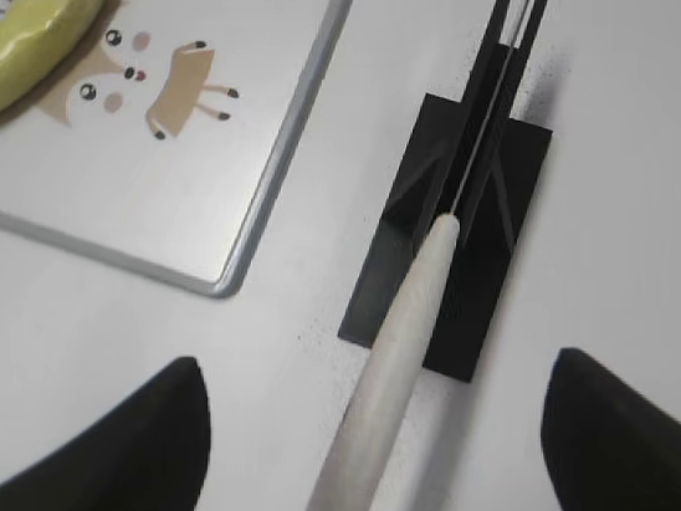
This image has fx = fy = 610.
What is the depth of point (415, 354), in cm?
19.7
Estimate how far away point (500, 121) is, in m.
0.226
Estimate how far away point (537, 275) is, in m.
0.341
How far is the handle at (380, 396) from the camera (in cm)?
19.2
